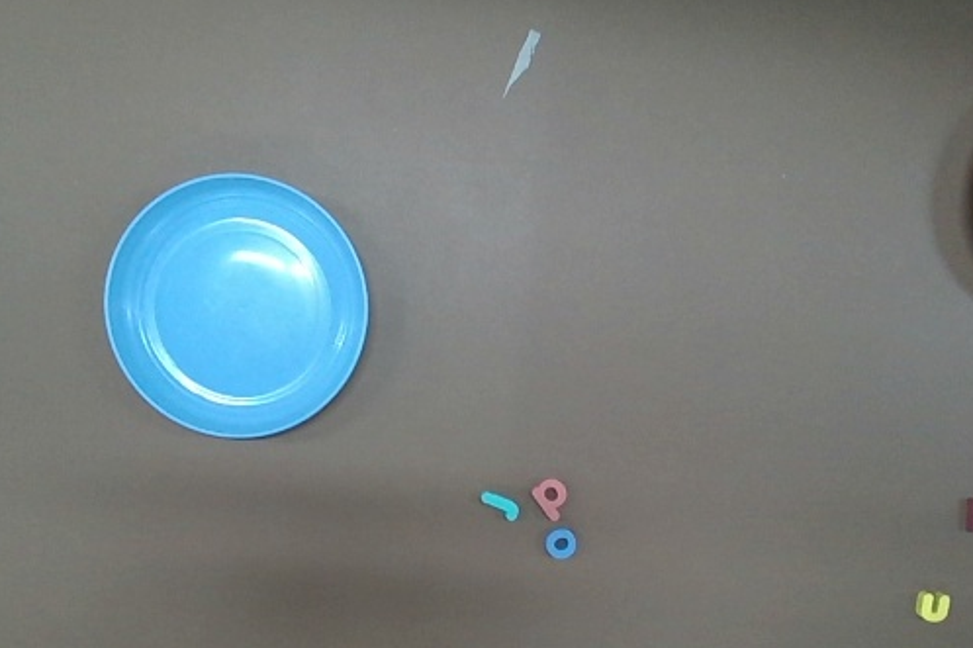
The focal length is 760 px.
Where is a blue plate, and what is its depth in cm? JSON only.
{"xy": [233, 280], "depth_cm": 59.3}
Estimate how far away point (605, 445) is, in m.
0.62
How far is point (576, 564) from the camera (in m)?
0.63
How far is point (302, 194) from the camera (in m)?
0.57
